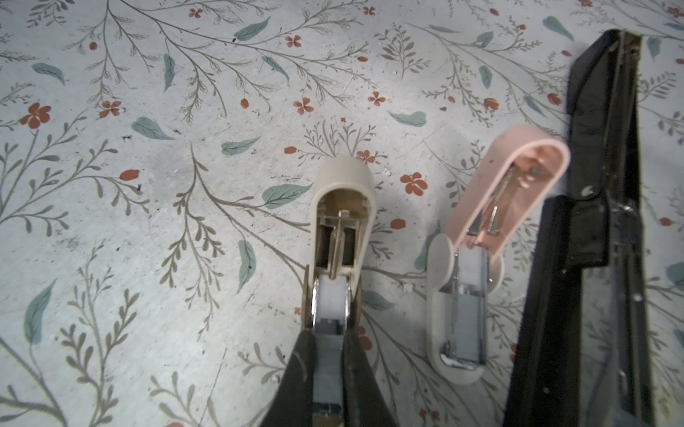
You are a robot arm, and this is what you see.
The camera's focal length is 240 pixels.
Determine the distance from the pink stapler @ (x=492, y=206) to the spot at pixel (x=145, y=363). Use centimetres.
Answer:
About 18.1 cm
does the pink stapler @ (x=492, y=206) exceed 6 cm in distance from the camera
Return a boolean.
Answer:
True
So how far is the spot at pixel (x=191, y=186) from the long black stapler @ (x=592, y=221)? Use centimetres.
Answer:
About 22.8 cm
Any idea how far the spot at pixel (x=406, y=298) is from the spot at pixel (x=65, y=354)? Use centimetres.
Answer:
About 17.4 cm
What's the camera's distance to the long black stapler @ (x=592, y=221)? Use centimetres.
Answer:
About 12.8 cm
Give me the range from the camera to the spot at pixel (x=65, y=354). Use centimetres.
Answer:
About 11.8 cm
What depth does the camera see the spot at pixel (x=156, y=363) at? Use centimetres.
Answer:
About 11.8 cm
Which one is more in the foreground, the spot at pixel (x=191, y=186) or the spot at pixel (x=145, y=363)?
Answer:
The spot at pixel (x=145, y=363)
